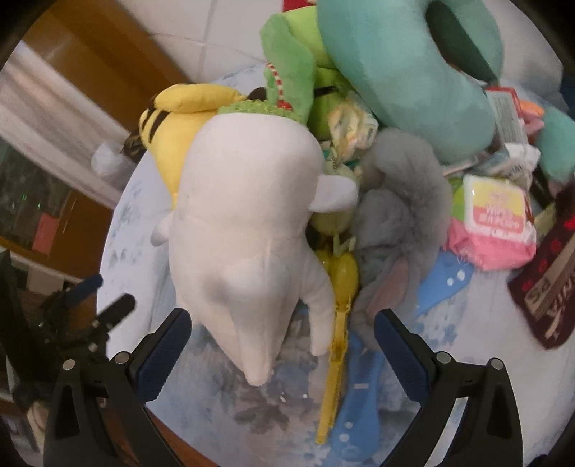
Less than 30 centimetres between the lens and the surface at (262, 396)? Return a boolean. true
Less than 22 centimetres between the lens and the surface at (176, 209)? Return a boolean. true
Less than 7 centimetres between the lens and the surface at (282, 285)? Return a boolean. false
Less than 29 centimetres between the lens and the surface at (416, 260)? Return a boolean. true
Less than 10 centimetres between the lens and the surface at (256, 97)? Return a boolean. false
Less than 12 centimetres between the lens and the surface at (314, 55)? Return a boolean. false
